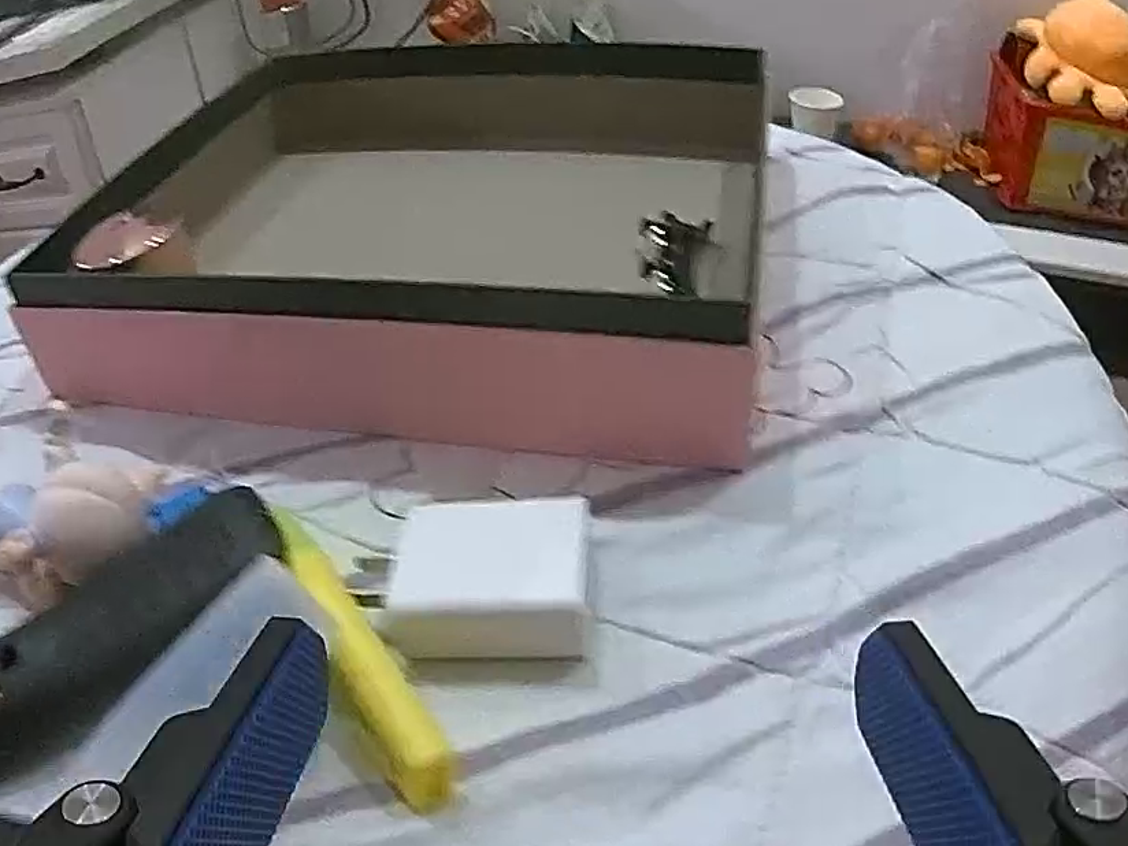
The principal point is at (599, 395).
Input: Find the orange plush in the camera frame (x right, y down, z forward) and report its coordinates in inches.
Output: (25.0, -18.7, 34.2)
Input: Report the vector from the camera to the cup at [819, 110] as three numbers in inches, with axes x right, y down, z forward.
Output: (12.4, -16.3, 42.0)
